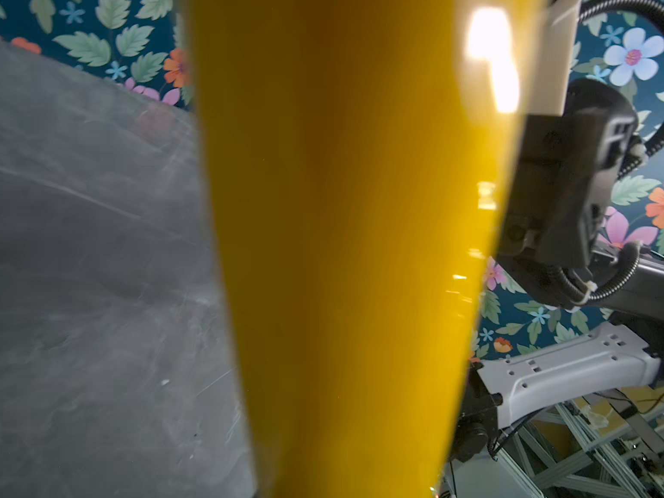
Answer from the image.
Query: Is the point at (561,69) at a shallower depth than the point at (20,407)? (Y/N)
Result: Y
Query: Need depth of the point at (25,425) from the camera.
Result: roughly 18.0cm
Query: Check if the point at (97,270) is closer to camera than the point at (233,479). (Y/N)
Result: N
Query: How far is the point at (202,359) from where the picture was taken?
Result: roughly 29.2cm
Query: how far is the point at (202,359) from the point at (97,270) in real life
Result: roughly 12.3cm
Query: Is the point at (638,424) less than 100cm from the camera? (Y/N)
Result: Y
Query: Find the distance between the point at (638,424) and the point at (20,407).
Result: roughly 96.0cm
